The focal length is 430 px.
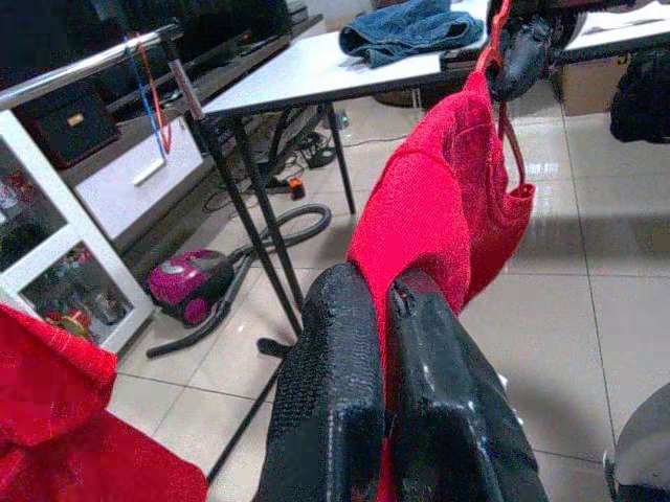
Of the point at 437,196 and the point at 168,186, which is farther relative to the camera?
the point at 168,186

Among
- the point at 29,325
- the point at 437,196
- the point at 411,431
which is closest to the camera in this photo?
the point at 411,431

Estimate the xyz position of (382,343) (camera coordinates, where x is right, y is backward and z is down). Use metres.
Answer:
(0.008, -0.075, 0.016)

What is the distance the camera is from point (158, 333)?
4.603 ft

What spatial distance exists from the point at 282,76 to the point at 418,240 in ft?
3.46

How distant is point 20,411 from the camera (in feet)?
1.54

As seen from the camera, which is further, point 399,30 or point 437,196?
point 399,30

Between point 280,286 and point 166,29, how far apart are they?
1.860ft

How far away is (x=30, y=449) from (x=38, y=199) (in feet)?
2.70

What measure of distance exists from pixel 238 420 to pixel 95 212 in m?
0.73

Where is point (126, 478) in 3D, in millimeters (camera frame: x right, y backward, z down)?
(-315, -636, 342)

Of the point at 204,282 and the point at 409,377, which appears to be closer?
the point at 409,377

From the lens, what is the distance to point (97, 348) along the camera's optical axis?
0.50 meters

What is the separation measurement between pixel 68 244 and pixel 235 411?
2.112ft

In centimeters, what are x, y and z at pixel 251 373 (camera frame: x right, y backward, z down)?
(-23.5, -117.0, 34.1)

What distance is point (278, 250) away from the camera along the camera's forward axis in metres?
1.19

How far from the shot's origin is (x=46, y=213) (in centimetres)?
115.1

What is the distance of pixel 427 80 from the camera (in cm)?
78.5

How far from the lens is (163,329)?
1.41 metres

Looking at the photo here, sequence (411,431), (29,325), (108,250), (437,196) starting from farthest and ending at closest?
(108,250) → (29,325) → (437,196) → (411,431)

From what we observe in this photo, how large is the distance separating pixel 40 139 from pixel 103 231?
0.961 feet

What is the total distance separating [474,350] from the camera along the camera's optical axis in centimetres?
6.6

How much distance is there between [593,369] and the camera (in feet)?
3.12
